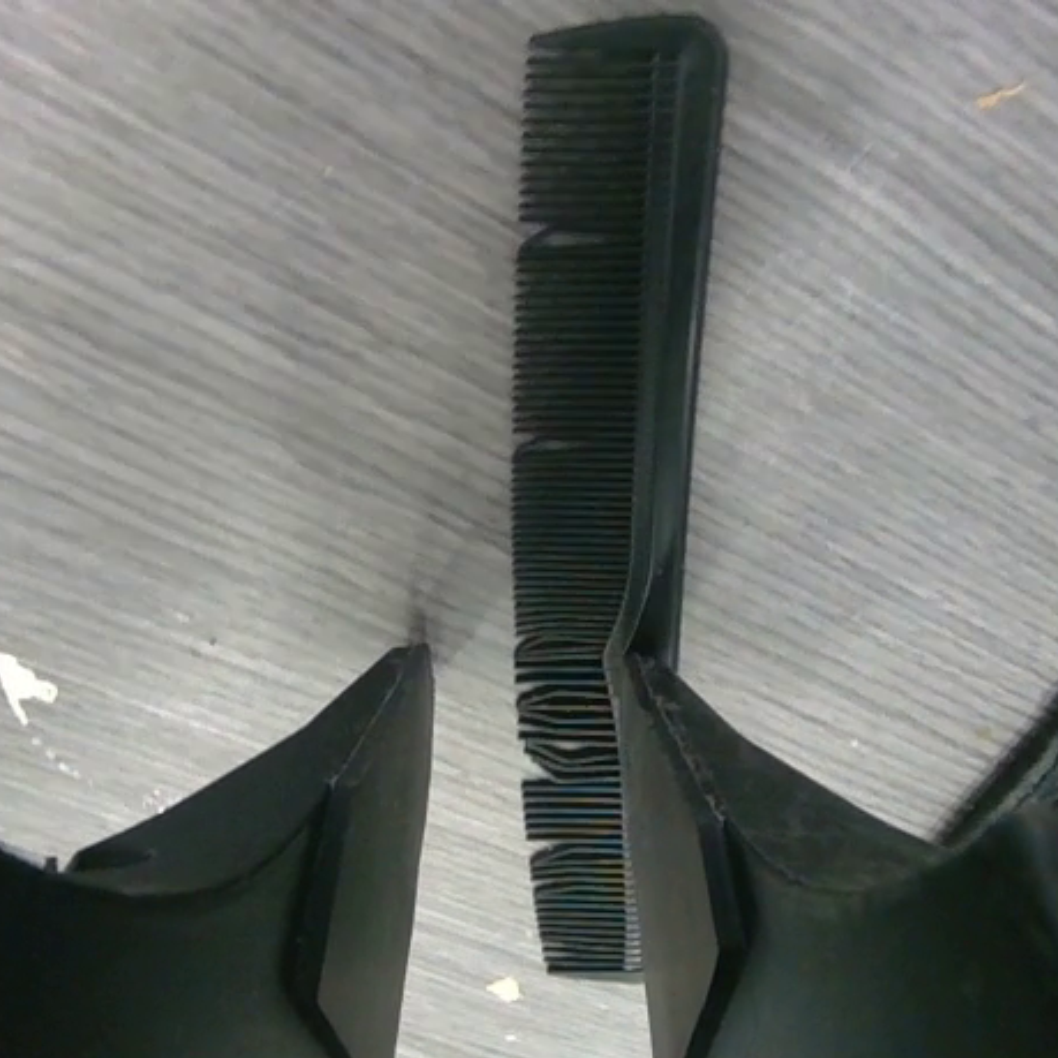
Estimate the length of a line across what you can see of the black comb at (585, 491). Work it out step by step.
Actual size ≈ 2.3 cm
Endpoints: (512, 485), (686, 500)
Size in pixels = √((686 − 512)² + (500 − 485)²) = 175 px
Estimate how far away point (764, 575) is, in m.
0.144
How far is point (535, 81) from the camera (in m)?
0.106
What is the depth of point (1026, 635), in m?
0.151
